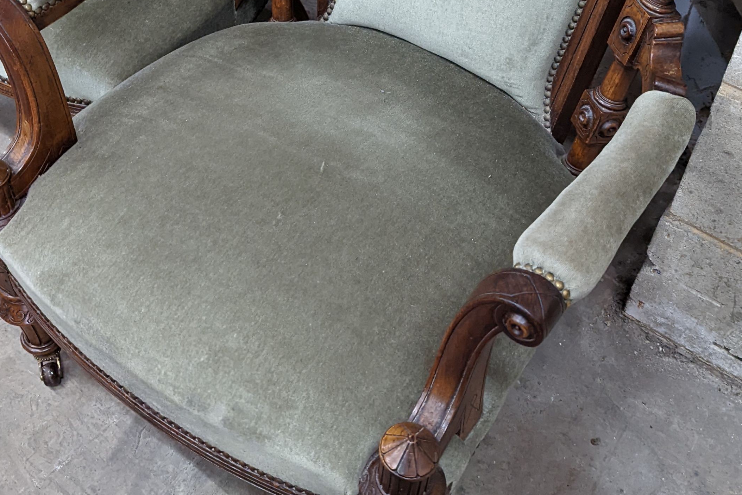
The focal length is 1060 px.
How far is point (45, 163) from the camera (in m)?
1.129
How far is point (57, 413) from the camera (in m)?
1.337
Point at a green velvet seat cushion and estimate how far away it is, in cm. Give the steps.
Position in the image: (282, 237)
Edges: (30, 296), (564, 170)
Apparent span = √((564 − 30)² + (296 − 170)²) = 549 px
Physical span ≈ 54.0 cm
Depth = focal length × physical span / apparent span = 1060 × 54.0 / 549 = 104.3 cm
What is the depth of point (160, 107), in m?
1.152
